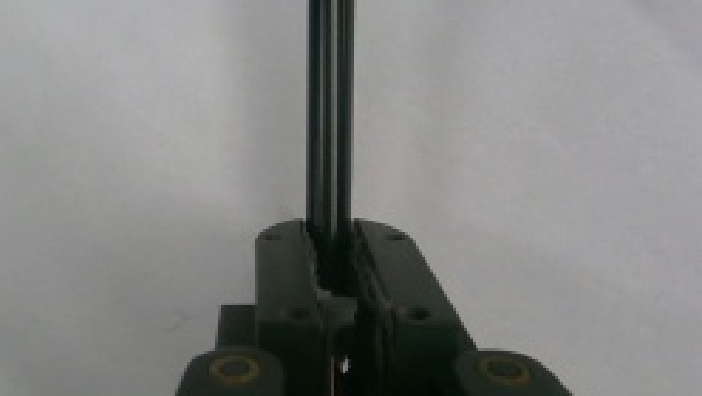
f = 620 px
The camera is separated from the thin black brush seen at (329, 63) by 9.8 cm.
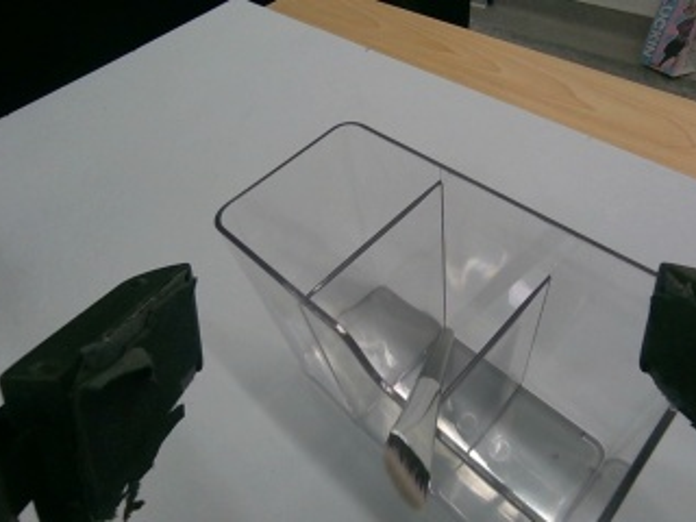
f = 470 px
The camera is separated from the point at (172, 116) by 37.6 cm.
